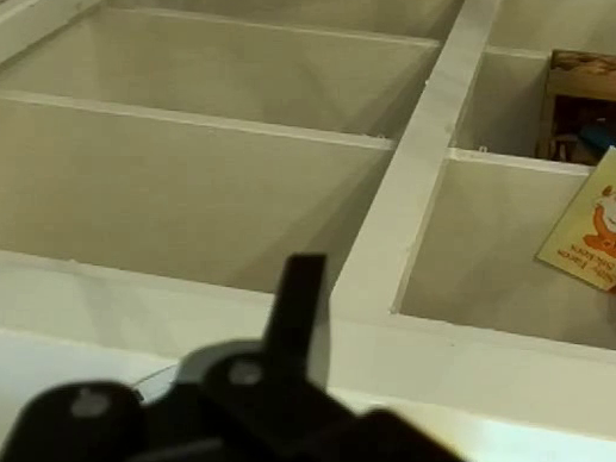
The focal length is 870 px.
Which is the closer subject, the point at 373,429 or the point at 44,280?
the point at 373,429

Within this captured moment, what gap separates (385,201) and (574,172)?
0.19 meters

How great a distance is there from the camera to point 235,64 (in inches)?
43.77

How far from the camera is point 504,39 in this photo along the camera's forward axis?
4.220 ft

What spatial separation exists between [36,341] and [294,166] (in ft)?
1.11

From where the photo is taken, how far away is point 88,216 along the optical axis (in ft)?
3.02

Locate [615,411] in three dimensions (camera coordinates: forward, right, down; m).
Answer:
(0.468, 0.167, 0.098)

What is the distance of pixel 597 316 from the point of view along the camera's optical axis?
834 millimetres

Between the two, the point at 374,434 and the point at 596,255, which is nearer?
the point at 374,434

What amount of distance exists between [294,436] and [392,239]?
577mm

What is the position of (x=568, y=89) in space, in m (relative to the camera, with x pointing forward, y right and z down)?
(1.064, 0.328, -0.177)

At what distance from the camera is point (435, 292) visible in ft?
2.87

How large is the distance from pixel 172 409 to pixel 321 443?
0.03 meters

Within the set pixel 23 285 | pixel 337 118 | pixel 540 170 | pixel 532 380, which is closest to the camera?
pixel 532 380

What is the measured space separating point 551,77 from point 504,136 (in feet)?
0.38

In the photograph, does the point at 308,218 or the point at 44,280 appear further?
the point at 308,218

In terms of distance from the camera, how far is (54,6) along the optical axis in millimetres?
1008

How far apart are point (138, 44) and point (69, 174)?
0.29 metres

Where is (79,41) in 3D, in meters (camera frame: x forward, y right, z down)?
(1.100, -0.279, -0.235)

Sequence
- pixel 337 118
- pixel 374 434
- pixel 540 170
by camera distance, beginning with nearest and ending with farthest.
pixel 374 434 → pixel 540 170 → pixel 337 118

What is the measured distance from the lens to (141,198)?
35.03 inches

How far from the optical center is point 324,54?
3.526ft

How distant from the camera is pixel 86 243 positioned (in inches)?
36.90
